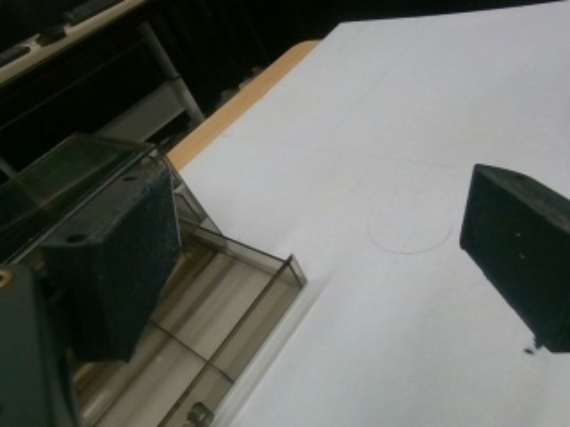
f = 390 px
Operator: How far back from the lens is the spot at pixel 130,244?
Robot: About 8.0 centimetres.
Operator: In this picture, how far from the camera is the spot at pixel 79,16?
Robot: About 120.4 centimetres.
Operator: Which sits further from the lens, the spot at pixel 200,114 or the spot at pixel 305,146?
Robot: The spot at pixel 200,114.
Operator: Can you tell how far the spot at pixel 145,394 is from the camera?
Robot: About 24.4 centimetres.
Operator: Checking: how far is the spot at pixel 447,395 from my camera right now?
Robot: About 18.1 centimetres.
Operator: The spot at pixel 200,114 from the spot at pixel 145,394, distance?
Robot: About 161.0 centimetres.
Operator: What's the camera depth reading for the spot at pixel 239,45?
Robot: About 154.4 centimetres.
